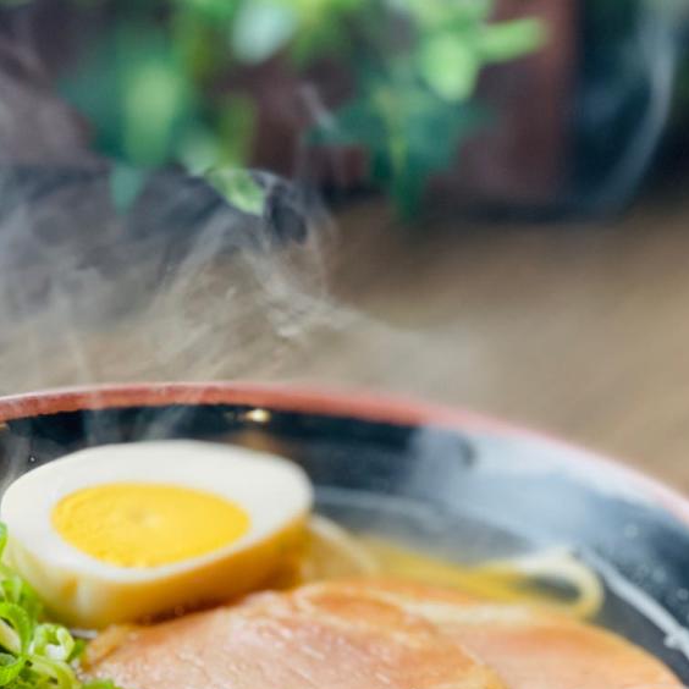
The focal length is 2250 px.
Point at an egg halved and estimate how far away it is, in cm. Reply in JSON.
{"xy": [154, 528], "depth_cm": 43.5}
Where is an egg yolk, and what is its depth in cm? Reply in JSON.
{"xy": [147, 523], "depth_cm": 43.4}
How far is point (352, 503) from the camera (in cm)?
48.8
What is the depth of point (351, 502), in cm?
48.8
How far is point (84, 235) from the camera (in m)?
0.458
